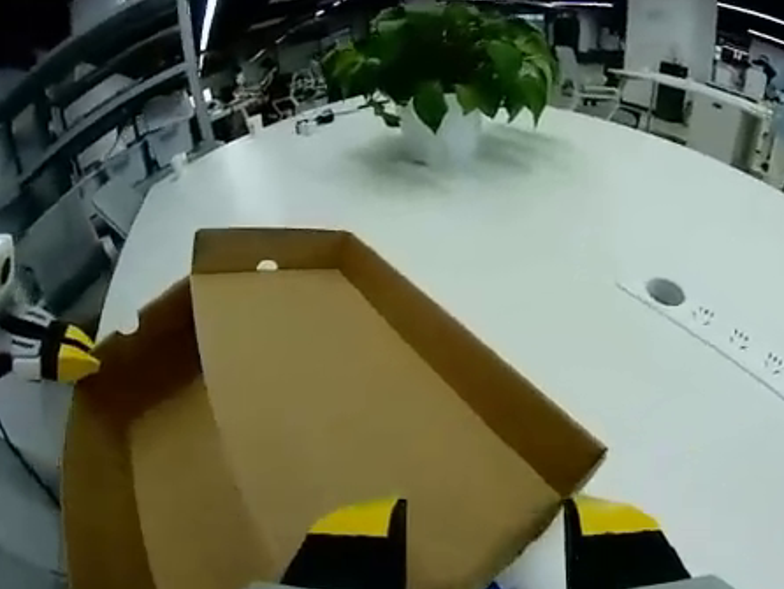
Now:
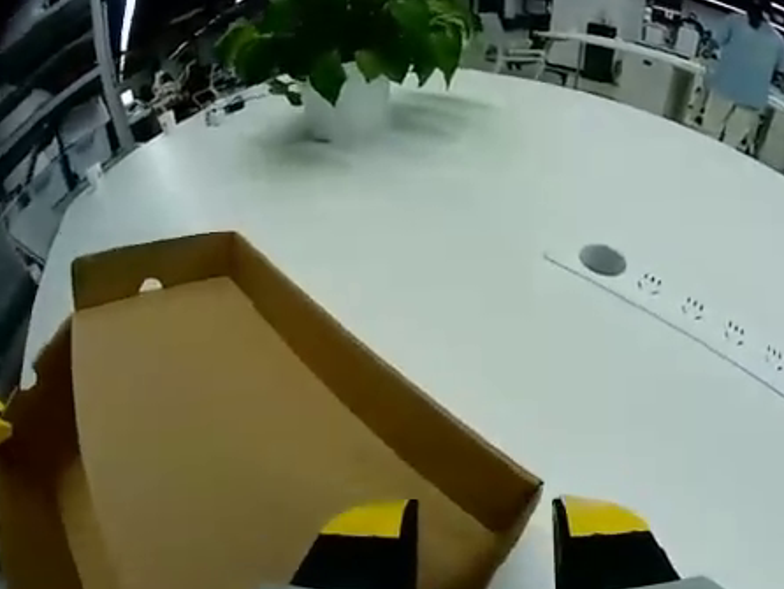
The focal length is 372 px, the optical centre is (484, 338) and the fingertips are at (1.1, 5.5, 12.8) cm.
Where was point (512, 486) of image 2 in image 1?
[583, 450]
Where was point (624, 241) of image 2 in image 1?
[685, 275]
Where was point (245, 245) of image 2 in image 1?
[360, 244]
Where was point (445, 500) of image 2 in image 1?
[520, 461]
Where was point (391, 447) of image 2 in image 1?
[483, 420]
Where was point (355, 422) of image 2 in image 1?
[457, 401]
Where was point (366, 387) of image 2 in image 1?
[474, 371]
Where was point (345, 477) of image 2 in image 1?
[443, 445]
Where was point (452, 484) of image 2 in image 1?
[530, 448]
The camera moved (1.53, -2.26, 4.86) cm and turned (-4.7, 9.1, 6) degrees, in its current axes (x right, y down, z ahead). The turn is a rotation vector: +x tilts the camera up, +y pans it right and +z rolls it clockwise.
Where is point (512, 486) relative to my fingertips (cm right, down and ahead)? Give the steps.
Match in image 1: (583, 450)
Lens distortion: small
Without the rotation = (583, 450) rotated by (4.7, -9.1, -6) degrees = (530, 407)
Disparity in y = 407 - 486 = -79 px
Pixels from centre = 407 - 338 = 69 px
Depth = (focal length * move down - pixels from centre * move ahead) / disparity = (372 * (-2.26) - 69 * 4.86) / (-79) = (-840.72 - 335.34) / (-79) = -1176.06 / (-79) = 14.9 cm
Right of the camera ≈ 1.2 cm
Down from the camera ≈ 6.3 cm
From the fingertips = (right, down, depth) - fingertips = (1.2, 6.3, 14.9) - (1.1, 5.5, 12.8) = (0.1, 0.8, 2.1) cm
If I closed now, would that point be between the fingertips? no
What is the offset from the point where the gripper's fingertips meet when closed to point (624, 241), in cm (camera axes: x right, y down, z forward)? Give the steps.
Match in image 1: (685, 275)
Lens distortion: too large to triangulate
Depth by eye ≈ 31.7 cm
Right of the camera ≈ 13.0 cm
Down from the camera ≈ -8.9 cm
From the fingertips = (right, down, depth) - fingertips = (13.0, -8.9, 31.7) - (1.1, 5.5, 12.8) = (11.9, -14.4, 18.9) cm
If I closed now, would that point be between the fingertips? no
